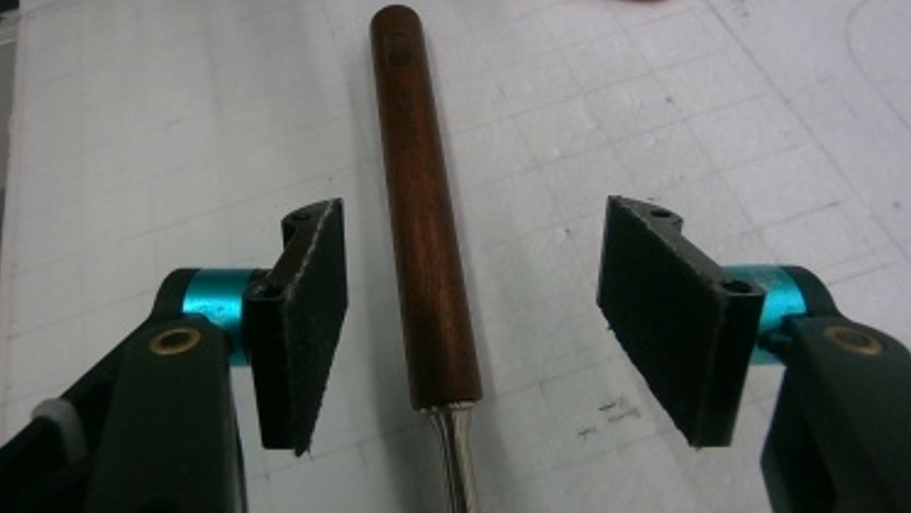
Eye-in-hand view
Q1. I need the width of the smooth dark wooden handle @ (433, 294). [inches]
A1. Somewhere near 0.7 inches.

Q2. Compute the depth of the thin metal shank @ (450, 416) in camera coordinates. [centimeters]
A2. Somewhere near 12.7 centimeters.

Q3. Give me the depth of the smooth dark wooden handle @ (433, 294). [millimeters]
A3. 132 millimeters.

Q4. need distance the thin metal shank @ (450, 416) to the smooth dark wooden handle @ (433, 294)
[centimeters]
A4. About 2.9 centimeters apart.

